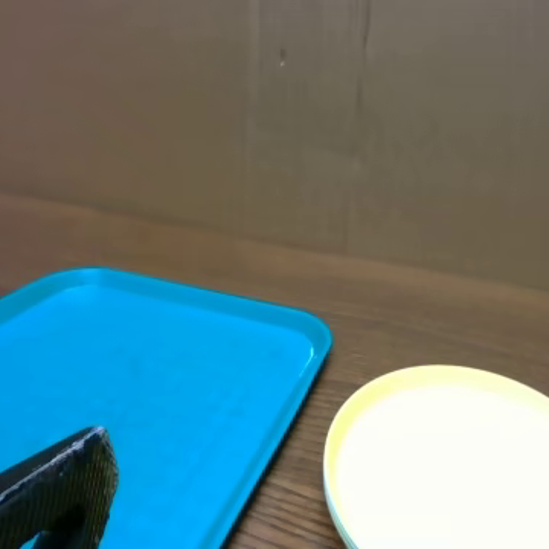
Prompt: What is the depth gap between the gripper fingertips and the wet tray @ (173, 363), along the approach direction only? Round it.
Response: 27 cm from the fingertips.

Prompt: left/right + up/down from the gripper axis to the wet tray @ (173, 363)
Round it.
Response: Move the gripper 15 cm left and 17 cm down.

